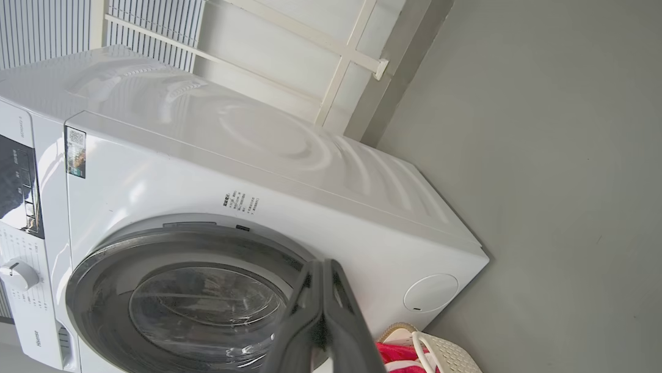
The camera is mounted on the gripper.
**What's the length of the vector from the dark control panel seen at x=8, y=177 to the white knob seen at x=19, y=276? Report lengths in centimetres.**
17.9

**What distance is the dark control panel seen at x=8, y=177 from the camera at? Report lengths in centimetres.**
40.4

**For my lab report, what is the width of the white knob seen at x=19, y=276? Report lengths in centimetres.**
5.2

